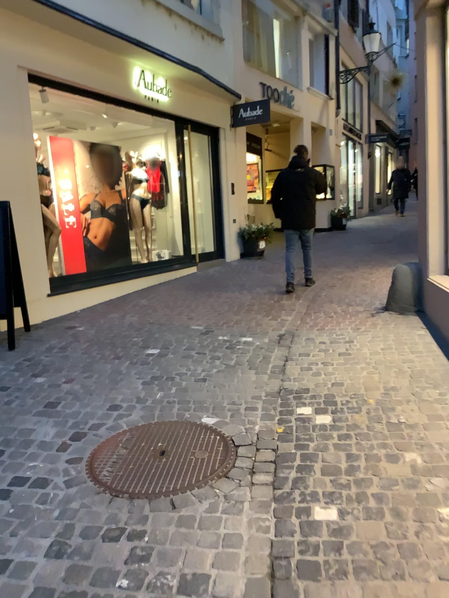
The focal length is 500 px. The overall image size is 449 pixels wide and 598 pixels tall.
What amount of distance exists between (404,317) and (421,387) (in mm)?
1721

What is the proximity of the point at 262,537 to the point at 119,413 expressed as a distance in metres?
1.35

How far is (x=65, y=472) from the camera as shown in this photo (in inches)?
92.7

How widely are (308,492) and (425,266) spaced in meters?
3.10

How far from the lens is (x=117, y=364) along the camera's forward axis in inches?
149

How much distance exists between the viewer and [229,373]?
3531 mm

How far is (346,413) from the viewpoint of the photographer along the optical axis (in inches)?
110

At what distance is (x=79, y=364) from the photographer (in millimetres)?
3785

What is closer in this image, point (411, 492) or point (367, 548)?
point (367, 548)

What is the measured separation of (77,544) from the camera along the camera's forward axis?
1.85 metres

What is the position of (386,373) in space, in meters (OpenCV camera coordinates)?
(1.08, 0.54, 3.32)

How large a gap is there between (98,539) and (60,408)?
4.22 feet

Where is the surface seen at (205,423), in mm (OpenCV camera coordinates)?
(-99, 731, 2805)

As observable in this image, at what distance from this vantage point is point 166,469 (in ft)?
7.70

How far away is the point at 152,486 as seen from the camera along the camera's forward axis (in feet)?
7.28

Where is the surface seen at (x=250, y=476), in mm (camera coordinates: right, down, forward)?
(121, 835, 2268)

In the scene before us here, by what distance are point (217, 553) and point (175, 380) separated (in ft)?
5.63

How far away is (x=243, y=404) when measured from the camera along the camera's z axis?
303 centimetres

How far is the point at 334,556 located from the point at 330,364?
1947 millimetres
